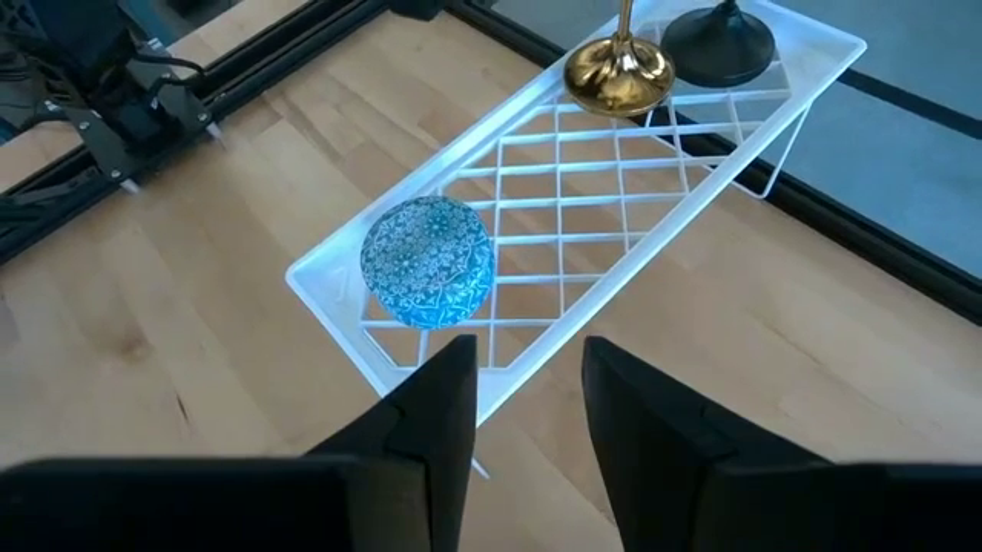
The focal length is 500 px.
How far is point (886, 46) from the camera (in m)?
1.565
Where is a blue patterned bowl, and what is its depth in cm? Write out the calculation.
Position in the image: (427, 262)
Endpoints: (399, 203), (458, 321)
Apparent size = sqrt((458 - 399)^2 + (321 - 203)^2) = 132 px
Physical size ≈ 6.6 cm
Depth = focal length * physical size / apparent size = 500 * 6.6 / 132 = 25.0 cm
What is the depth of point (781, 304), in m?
0.386
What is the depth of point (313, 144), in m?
0.541
